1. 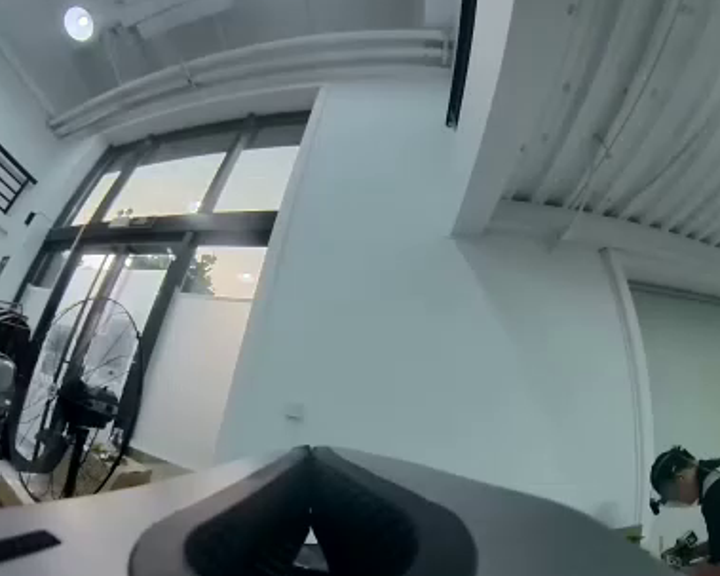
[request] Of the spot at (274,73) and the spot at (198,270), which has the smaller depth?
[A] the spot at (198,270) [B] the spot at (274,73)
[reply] [A] the spot at (198,270)
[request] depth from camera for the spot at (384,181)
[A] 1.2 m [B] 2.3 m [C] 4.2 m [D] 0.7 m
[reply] [B] 2.3 m
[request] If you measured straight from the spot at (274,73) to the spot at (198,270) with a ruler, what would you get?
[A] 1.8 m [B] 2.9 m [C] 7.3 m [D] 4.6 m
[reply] [B] 2.9 m
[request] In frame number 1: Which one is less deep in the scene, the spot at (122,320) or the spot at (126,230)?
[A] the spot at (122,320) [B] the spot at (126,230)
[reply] [A] the spot at (122,320)
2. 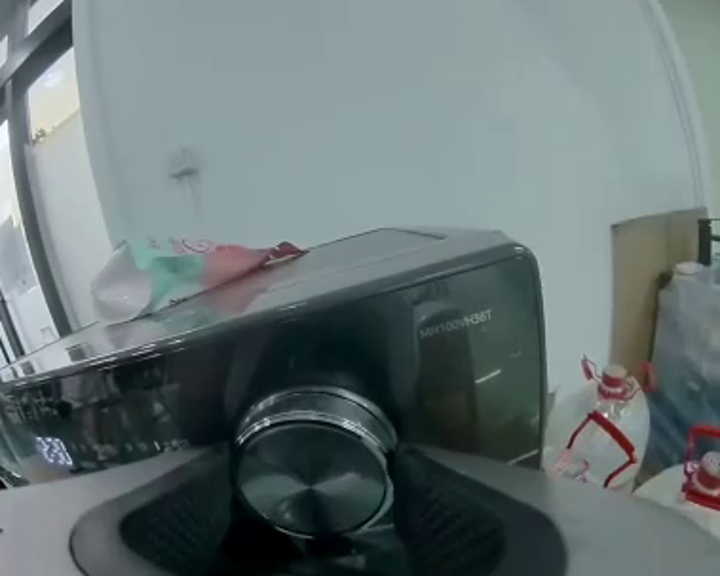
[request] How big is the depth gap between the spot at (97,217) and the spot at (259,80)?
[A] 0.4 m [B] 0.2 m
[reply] [A] 0.4 m
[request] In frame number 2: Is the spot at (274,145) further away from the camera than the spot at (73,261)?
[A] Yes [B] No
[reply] [B] No
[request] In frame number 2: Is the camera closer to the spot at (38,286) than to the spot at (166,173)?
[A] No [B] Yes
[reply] [A] No
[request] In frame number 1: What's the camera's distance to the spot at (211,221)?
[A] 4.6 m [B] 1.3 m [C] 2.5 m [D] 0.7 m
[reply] [C] 2.5 m
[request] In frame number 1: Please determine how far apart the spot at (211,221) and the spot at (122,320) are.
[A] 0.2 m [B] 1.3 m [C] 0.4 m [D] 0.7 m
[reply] [B] 1.3 m
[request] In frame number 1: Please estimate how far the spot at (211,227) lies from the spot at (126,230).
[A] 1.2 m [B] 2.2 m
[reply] [A] 1.2 m
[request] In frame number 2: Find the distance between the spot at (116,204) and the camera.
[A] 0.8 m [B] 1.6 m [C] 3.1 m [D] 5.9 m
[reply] [A] 0.8 m
